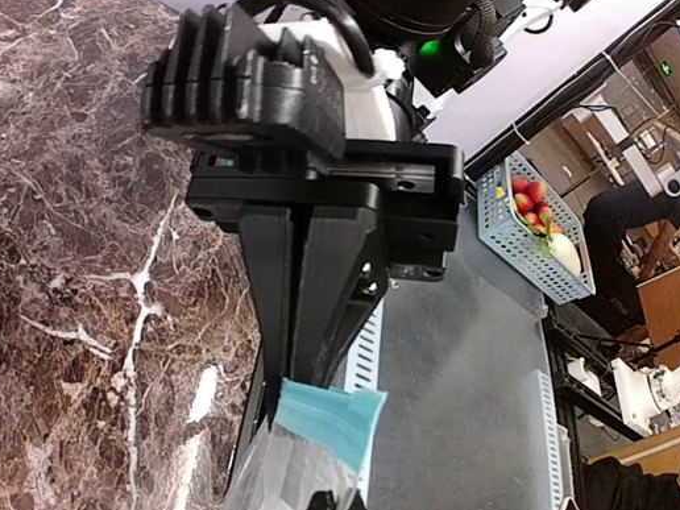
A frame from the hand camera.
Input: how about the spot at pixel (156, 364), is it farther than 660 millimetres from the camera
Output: no
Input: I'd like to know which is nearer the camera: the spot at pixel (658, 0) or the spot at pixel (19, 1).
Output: the spot at pixel (19, 1)
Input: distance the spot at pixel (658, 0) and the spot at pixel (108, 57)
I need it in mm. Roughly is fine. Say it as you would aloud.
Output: seven hundred seventy-six millimetres
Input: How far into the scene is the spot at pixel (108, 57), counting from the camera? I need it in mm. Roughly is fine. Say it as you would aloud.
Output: four hundred twenty-five millimetres
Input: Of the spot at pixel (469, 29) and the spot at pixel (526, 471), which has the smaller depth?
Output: the spot at pixel (469, 29)
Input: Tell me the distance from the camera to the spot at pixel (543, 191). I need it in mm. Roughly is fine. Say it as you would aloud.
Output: seven hundred ninety-five millimetres
